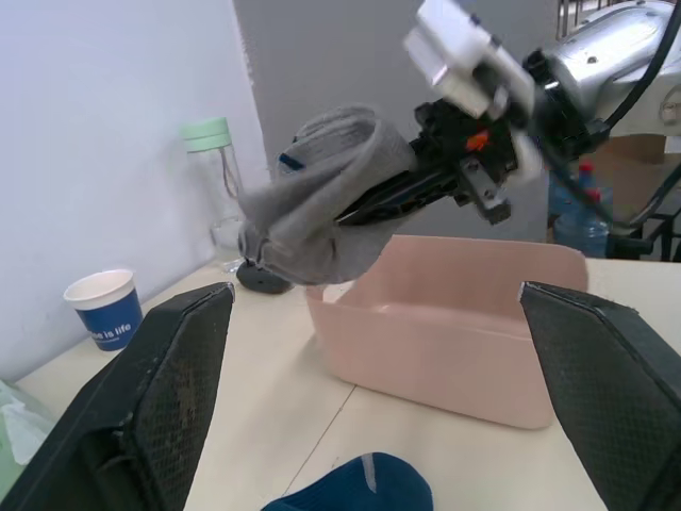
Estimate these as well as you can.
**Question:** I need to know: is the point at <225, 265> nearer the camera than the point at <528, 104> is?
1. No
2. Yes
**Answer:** 1

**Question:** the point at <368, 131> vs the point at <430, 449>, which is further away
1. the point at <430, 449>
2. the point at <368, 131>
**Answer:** 1

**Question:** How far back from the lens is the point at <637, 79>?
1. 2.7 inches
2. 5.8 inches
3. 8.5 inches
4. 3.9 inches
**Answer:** 3

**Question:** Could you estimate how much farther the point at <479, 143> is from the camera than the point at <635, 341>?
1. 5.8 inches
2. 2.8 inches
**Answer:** 1

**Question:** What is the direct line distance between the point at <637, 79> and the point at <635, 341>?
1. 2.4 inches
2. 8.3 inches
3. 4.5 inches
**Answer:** 2

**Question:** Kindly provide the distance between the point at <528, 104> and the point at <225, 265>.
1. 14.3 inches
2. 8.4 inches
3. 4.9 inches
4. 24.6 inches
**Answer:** 4

